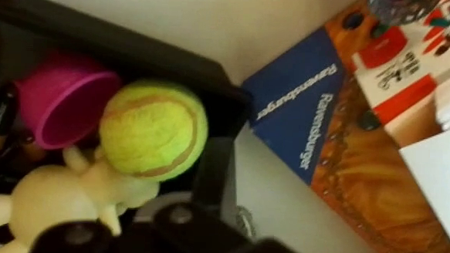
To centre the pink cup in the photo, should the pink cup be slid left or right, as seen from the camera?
right
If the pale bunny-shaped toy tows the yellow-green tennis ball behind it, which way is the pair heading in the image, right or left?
left
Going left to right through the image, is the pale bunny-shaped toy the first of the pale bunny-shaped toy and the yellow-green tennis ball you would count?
yes
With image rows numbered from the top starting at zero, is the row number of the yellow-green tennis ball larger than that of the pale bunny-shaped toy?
no
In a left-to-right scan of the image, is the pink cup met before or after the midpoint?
before
